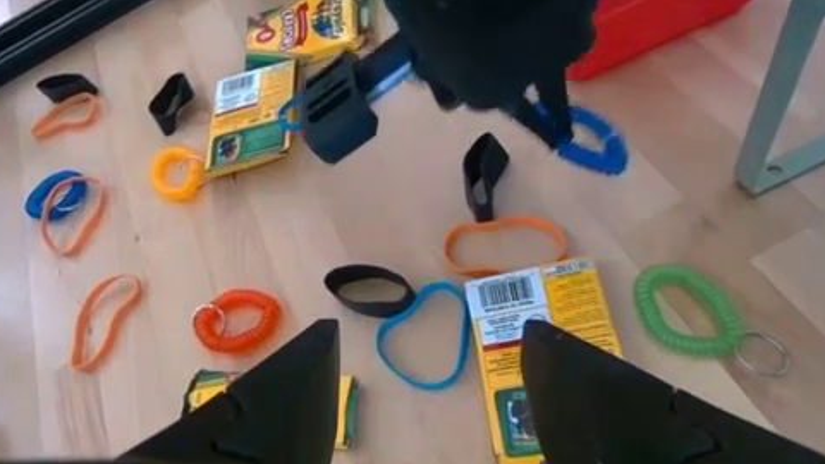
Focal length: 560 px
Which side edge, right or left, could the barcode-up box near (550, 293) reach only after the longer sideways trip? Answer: left
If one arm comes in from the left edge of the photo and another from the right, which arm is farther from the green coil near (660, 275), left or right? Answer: left
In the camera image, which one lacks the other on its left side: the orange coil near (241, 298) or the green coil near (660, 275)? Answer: the orange coil
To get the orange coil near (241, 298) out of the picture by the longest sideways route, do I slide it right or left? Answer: right
